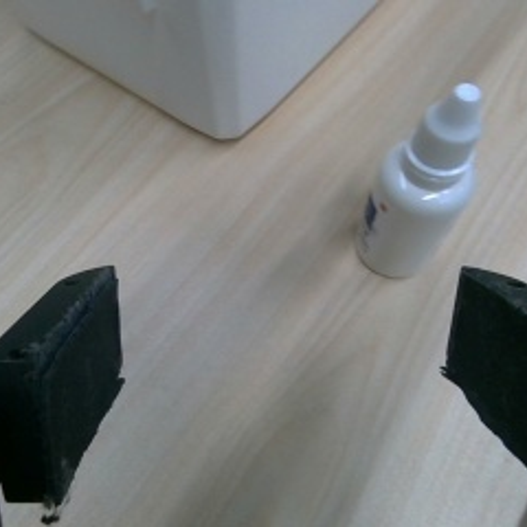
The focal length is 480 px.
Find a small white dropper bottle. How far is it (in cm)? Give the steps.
Position in the image: (418, 198)
Opposite edges: (384, 158), (469, 200)
Size in the image = √((469 − 384)² + (200 − 158)²) = 95 px
Physical size ≈ 2.9 cm
Depth = focal length × physical size ÷ size in the image = 480 × 2.9 ÷ 95 = 14.7 cm
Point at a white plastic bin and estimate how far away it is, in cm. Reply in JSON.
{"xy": [218, 66], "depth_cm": 17.8}
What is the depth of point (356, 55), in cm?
24.6
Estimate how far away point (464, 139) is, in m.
0.129
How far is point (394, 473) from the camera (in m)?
0.164
